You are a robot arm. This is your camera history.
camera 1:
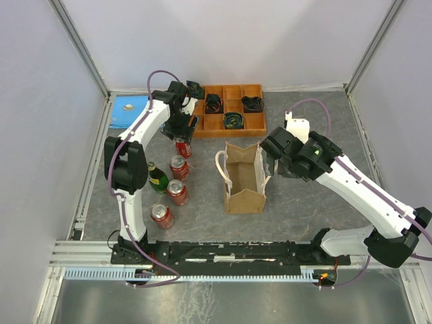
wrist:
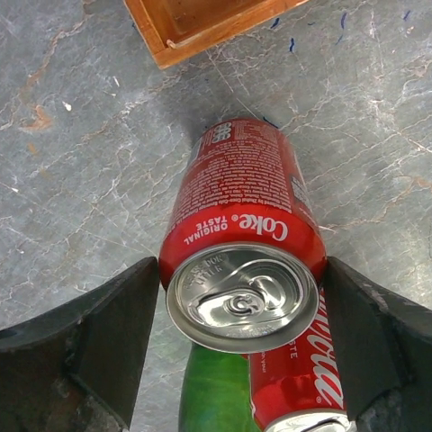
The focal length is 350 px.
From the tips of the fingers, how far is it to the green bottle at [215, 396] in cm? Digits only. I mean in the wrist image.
14.2
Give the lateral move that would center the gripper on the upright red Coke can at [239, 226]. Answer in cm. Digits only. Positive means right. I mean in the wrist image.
+0.1
